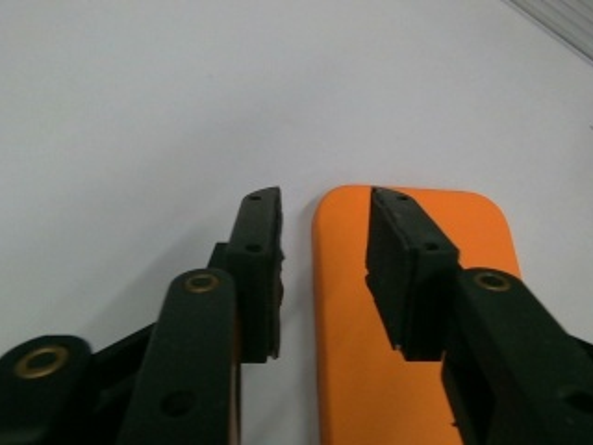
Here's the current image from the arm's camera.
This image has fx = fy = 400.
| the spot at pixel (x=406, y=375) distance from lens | 126 mm |
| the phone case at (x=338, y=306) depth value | 131 mm |
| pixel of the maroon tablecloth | No maroon tablecloth in view |
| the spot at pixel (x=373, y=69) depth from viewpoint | 184 mm |
